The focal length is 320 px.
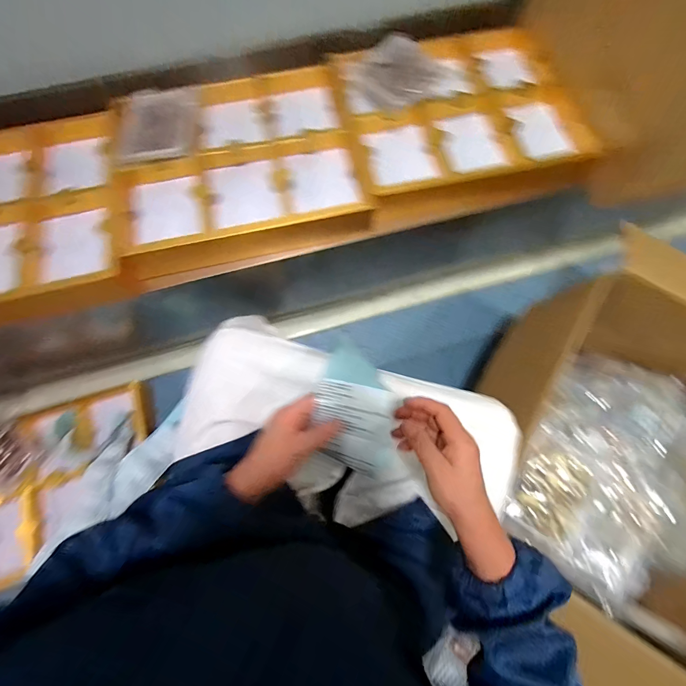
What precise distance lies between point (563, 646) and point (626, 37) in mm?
916

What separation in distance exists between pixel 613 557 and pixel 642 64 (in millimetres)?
864

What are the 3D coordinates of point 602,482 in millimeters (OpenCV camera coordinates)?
(431, 231, 536)

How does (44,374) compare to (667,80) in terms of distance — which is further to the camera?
(44,374)

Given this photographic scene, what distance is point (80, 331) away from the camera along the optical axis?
2.698ft

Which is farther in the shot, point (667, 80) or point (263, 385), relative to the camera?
point (667, 80)

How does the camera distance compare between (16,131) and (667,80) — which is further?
(16,131)

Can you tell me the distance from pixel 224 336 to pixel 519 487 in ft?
1.84

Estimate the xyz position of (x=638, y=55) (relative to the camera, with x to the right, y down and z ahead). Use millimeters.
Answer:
(527, -513, 574)

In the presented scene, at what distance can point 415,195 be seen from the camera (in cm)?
60.5

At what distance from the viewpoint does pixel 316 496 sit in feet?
1.68

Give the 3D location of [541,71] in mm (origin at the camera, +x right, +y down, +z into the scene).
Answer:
(414, -567, 672)

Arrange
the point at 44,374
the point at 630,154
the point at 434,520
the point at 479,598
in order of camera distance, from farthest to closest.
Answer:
the point at 44,374
the point at 630,154
the point at 434,520
the point at 479,598

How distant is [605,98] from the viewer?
1.996ft

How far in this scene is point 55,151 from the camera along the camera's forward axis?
677 mm

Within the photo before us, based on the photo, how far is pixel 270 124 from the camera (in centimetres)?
66.8

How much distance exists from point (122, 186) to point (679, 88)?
0.99 meters

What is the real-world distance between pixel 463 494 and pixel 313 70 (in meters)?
0.84

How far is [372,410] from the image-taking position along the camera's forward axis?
0.37 metres

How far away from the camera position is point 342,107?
705 millimetres

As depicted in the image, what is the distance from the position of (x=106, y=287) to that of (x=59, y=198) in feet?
0.64

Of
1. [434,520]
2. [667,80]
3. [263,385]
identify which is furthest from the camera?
[667,80]

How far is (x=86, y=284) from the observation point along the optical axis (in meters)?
0.55
